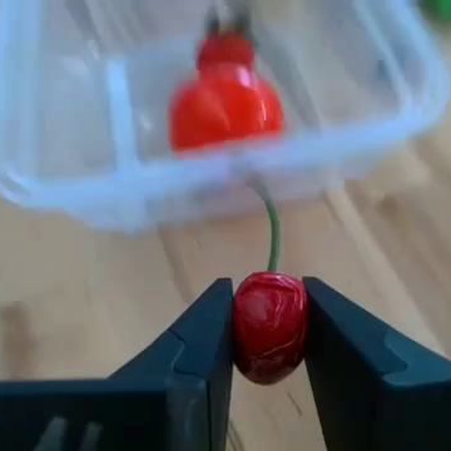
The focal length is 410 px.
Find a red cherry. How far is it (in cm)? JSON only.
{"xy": [269, 308], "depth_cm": 9.0}
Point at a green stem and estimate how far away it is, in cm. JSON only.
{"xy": [258, 187], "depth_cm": 20.1}
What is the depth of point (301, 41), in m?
0.261
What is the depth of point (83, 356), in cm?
18.0
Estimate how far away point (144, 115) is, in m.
0.240
